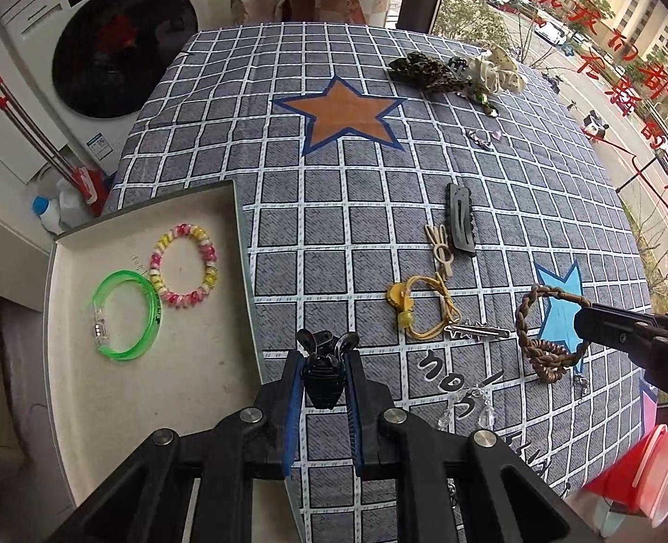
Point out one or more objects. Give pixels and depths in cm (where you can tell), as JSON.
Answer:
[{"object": "washing machine", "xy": [123, 41]}, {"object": "white tray", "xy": [99, 416], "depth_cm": 17.4}, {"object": "pink-yellow bead bracelet", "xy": [184, 266]}, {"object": "green bangle", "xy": [125, 314]}, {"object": "red container", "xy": [644, 477]}, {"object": "silver clip", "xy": [478, 330], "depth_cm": 22.6}]

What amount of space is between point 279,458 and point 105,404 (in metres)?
0.229

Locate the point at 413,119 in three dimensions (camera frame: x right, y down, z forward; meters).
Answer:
(0.098, -0.188, 0.317)

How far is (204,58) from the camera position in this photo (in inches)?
13.94

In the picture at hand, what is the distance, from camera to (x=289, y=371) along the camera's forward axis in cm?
10.2

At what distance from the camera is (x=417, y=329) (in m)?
0.229

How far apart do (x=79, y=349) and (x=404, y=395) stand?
30.1 centimetres

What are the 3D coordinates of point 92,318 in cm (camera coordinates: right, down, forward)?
(-21.2, 3.8, 18.9)

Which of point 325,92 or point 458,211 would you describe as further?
point 325,92

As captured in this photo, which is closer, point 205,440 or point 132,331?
point 205,440

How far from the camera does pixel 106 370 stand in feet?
0.622

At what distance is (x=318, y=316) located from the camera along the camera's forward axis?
0.227 meters

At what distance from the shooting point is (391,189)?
0.274m

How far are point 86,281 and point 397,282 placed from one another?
11.89 inches

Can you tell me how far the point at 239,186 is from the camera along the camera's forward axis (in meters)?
0.262

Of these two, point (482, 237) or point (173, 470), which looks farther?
point (482, 237)

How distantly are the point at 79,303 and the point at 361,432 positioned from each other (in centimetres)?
29.5

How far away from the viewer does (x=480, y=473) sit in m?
0.054
